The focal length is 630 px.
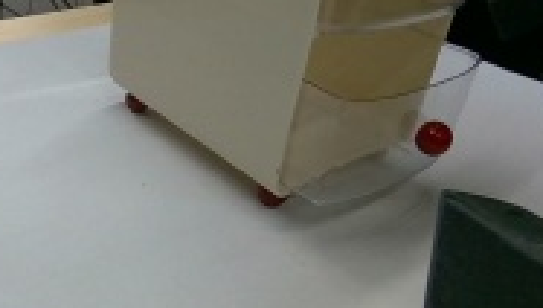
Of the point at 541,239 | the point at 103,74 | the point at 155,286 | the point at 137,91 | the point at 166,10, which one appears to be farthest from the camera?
the point at 103,74

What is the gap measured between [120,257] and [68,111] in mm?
149

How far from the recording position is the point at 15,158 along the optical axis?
345 mm

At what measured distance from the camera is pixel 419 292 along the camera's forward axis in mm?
315

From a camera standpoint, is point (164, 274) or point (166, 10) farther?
point (166, 10)

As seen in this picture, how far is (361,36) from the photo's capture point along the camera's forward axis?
0.320 metres

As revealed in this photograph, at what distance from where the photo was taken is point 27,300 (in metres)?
0.255

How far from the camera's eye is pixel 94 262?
0.934 feet

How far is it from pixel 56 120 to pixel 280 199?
155 millimetres

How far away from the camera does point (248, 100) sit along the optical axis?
12.77 inches

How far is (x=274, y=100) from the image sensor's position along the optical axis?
0.312 metres

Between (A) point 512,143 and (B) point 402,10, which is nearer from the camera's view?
(B) point 402,10

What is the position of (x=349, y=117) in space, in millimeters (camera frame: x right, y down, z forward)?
(34, -16, 302)

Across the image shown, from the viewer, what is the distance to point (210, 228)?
32.5 cm

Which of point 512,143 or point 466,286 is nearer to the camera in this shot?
point 466,286

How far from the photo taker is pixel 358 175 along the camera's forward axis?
1.079 ft

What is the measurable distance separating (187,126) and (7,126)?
0.115 metres

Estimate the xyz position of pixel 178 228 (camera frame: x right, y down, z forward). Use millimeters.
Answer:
(-48, 38, 320)

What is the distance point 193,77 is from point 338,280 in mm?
133

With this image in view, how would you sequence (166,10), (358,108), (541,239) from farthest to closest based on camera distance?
(166,10), (358,108), (541,239)

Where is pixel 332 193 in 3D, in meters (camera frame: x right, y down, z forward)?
(0.029, 0.020, 0.328)

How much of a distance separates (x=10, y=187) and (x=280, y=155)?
144 millimetres

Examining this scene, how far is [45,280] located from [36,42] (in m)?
0.280
